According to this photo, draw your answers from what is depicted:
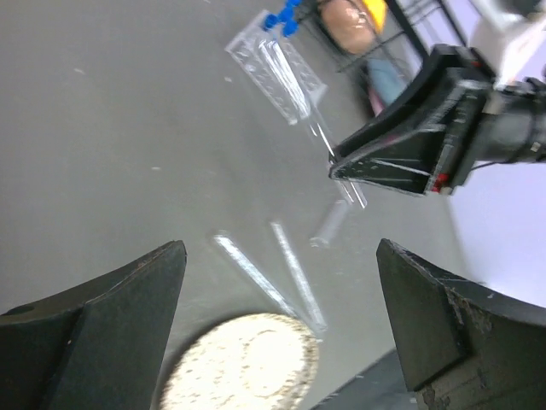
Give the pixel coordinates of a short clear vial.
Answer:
(331, 224)

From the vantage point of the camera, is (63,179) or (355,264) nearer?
(63,179)

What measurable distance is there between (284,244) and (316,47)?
352 millimetres

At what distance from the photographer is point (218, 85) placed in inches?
15.64

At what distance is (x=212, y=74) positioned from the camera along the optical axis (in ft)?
1.296

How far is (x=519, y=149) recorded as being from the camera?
0.241 m

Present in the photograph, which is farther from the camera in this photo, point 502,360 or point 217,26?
point 217,26

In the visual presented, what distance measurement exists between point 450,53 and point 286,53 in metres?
0.267

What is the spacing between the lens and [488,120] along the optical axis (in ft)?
0.732

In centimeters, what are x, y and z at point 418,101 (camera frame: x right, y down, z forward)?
(10.9, -8.1, 25.6)

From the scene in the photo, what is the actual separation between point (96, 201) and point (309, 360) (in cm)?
27.5

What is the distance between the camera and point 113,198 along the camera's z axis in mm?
287

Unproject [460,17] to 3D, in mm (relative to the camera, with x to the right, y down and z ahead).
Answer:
(447, -459, 805)

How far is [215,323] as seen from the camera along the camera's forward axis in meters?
0.323

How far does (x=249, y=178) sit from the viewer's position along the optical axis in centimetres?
39.6

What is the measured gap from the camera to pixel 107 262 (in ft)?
0.892

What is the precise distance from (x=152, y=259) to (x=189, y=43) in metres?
0.340

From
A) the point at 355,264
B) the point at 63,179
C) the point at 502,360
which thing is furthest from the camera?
the point at 355,264
